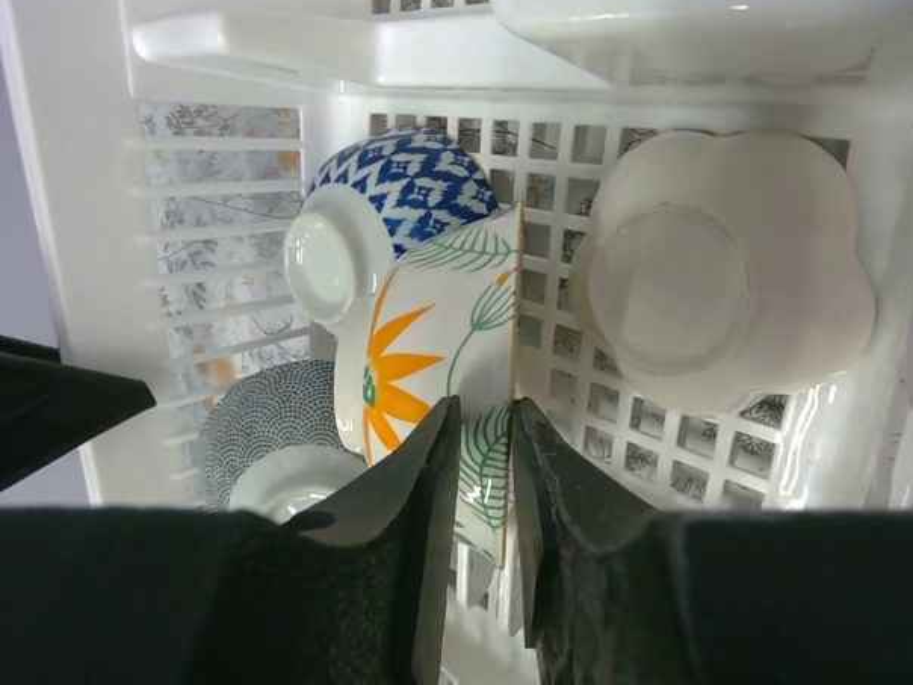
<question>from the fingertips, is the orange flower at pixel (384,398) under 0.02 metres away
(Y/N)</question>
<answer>N</answer>
